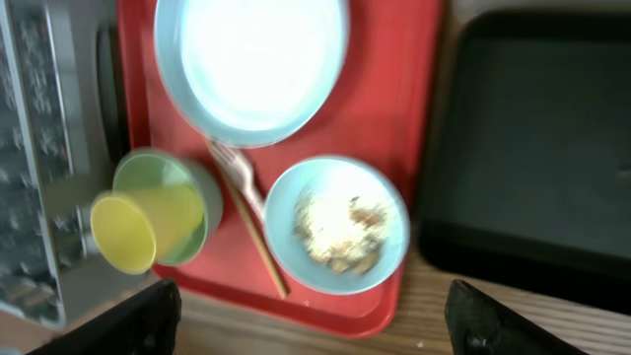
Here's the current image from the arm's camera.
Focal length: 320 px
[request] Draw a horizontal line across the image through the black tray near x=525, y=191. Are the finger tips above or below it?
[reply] In the image, the finger tips are below the black tray near x=525, y=191.
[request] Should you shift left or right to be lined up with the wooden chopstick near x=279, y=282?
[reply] Measured against the claw, the wooden chopstick near x=279, y=282 lies left.
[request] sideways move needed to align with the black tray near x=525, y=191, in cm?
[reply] Lining my fingers up with the black tray near x=525, y=191 takes a sideways move of 16.7 centimetres right.
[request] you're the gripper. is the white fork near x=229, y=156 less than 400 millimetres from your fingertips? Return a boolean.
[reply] true
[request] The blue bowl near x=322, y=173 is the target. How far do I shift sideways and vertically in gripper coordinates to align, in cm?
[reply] The sideways and vertical offset from the gripper's axis to the blue bowl near x=322, y=173 is 0.8 centimetres right and 4.2 centimetres down.
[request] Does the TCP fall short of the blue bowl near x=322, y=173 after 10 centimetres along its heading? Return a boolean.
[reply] true
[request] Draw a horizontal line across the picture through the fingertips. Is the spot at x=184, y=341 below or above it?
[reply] The spot at x=184, y=341 appears below the fingertips in the picture.
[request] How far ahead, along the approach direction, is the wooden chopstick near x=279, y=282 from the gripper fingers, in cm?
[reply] Along the tool axis, the wooden chopstick near x=279, y=282 sits beyond the tool tip by 19.6 centimetres.
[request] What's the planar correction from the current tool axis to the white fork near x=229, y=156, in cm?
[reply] To line the gripper up with the white fork near x=229, y=156 in its own frame, it should move 8.6 centimetres left and 4.5 centimetres down.
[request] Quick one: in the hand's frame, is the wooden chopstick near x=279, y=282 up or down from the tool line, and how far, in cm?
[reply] The up/down offset of the wooden chopstick near x=279, y=282 from the tool axis, in the end effector's frame, is 17.7 centimetres down.
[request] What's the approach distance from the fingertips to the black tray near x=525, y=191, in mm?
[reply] Measured along the approach axis, the fingertips are short of the black tray near x=525, y=191 by 153 millimetres.
